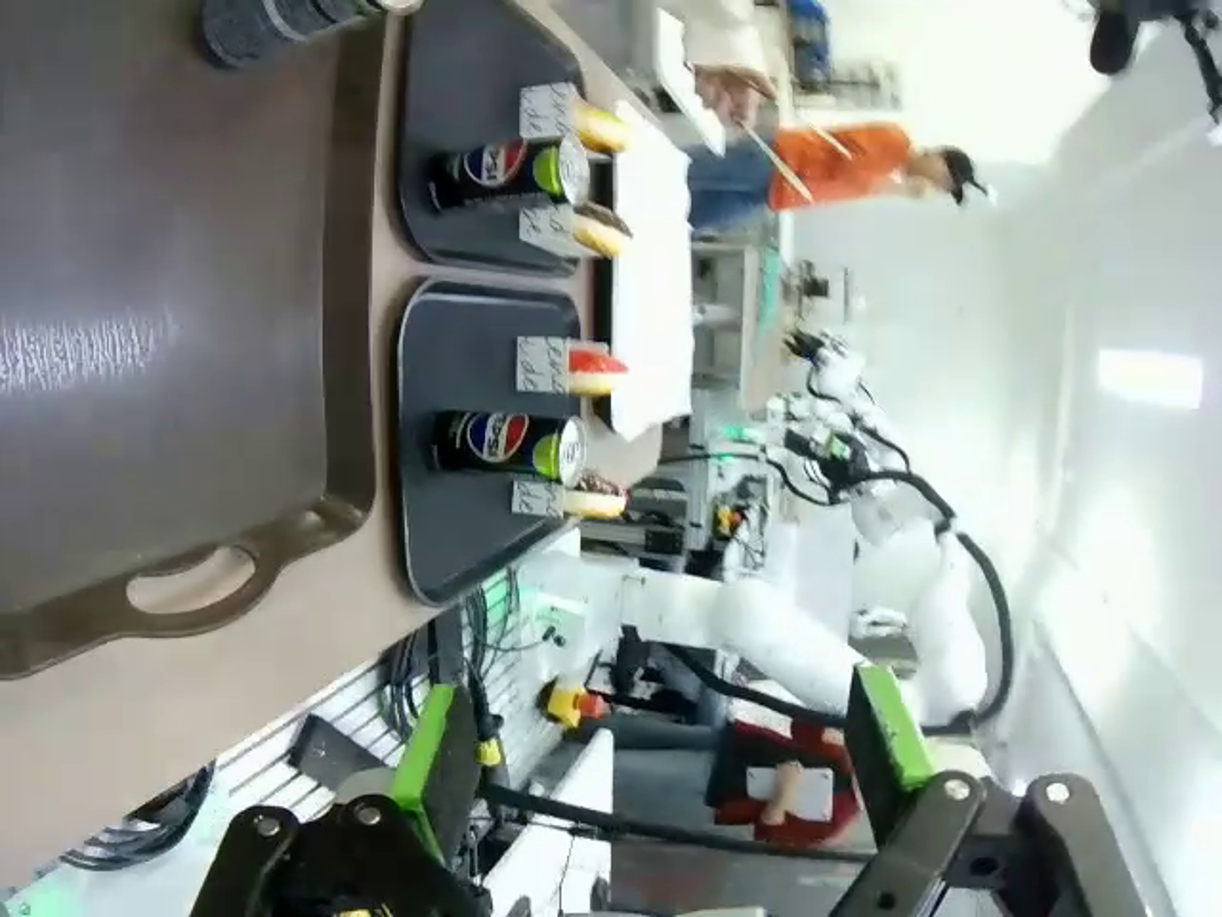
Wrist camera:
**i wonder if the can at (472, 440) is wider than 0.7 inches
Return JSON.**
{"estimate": true}

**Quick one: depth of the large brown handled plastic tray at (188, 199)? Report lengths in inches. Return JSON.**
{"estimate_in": 11.4}

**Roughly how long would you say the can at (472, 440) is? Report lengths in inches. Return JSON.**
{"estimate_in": 4.7}

